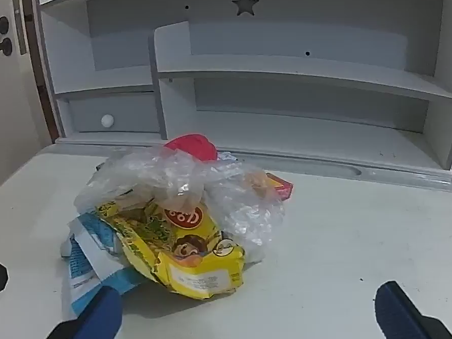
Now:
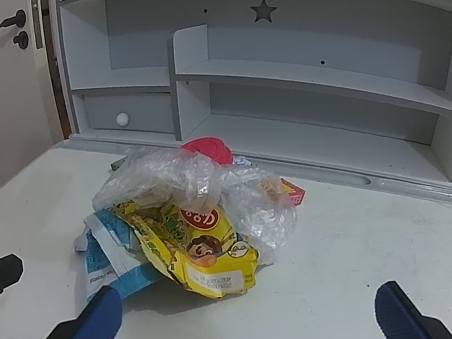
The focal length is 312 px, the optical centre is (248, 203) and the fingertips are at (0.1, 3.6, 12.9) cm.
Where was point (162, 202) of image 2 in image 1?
[144, 202]
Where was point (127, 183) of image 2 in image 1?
[107, 184]
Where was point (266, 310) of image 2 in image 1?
[255, 309]
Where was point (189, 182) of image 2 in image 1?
[169, 180]
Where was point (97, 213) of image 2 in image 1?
[80, 217]
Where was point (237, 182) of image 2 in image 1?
[220, 178]
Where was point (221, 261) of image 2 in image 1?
[207, 261]
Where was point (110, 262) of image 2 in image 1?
[92, 266]
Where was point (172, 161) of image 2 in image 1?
[151, 160]
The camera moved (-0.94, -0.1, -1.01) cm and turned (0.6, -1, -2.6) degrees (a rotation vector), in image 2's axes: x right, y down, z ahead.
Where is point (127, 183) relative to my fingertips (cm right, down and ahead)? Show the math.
Match in image 1: (107, 184)
Lens distortion: too large to triangulate
Depth by eye ≈ 25.9 cm
Right of the camera ≈ -10.7 cm
Down from the camera ≈ -1.8 cm
Offset = (right, down, depth) − fingertips = (-10.7, -1.8, 25.9) − (0.1, 3.6, 12.9) = (-10.8, -5.4, 13.0) cm
Would closing now pinch that exact spot? no
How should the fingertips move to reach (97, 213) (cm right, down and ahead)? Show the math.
Match in image 1: (80, 217)
Lens distortion: too large to triangulate
Depth by eye ≈ 29.6 cm
Right of the camera ≈ -15.6 cm
Down from the camera ≈ 1.1 cm
Offset = (right, down, depth) − fingertips = (-15.6, 1.1, 29.6) − (0.1, 3.6, 12.9) = (-15.7, -2.5, 16.7) cm
Would closing now pinch that exact spot? no
